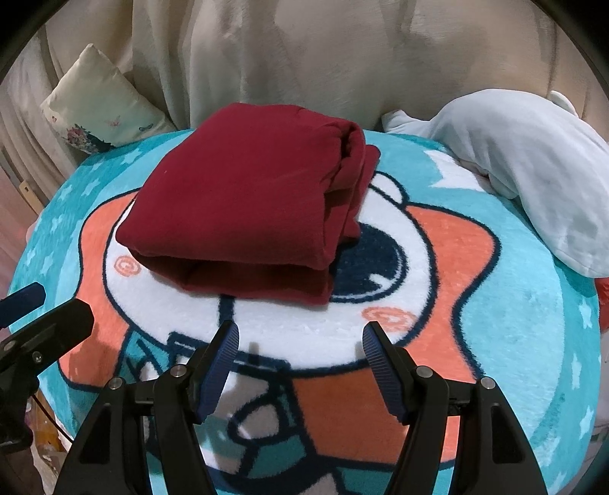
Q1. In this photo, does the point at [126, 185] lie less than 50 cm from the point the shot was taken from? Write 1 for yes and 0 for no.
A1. 1

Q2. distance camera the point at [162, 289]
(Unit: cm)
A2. That's 18.5 cm.

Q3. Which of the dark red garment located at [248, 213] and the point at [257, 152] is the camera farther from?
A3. That's the point at [257, 152].

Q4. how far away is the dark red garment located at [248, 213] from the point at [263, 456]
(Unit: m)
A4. Close to 0.156 m.

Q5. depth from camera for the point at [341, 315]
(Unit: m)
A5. The camera is 0.166 m from the point at [341, 315].

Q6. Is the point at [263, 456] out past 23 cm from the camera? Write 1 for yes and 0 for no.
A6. 0

